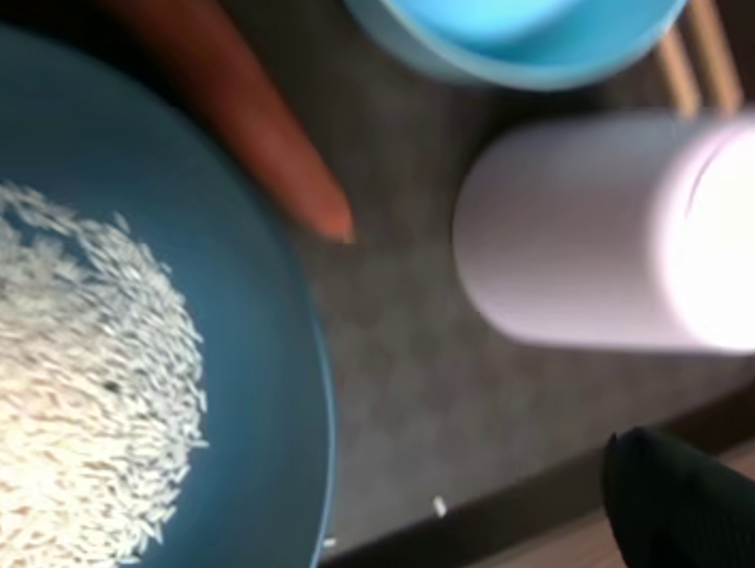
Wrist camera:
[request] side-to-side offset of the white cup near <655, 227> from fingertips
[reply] Right by 3.4 inches
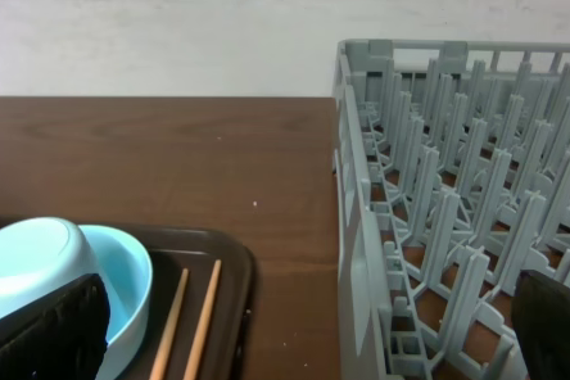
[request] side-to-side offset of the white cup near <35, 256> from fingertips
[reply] Left by 5.4 inches
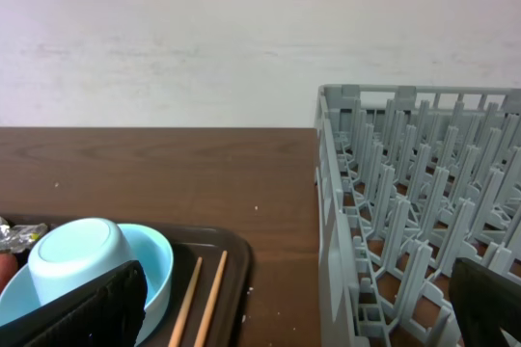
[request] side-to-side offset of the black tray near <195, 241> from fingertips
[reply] Left by 4.1 inches
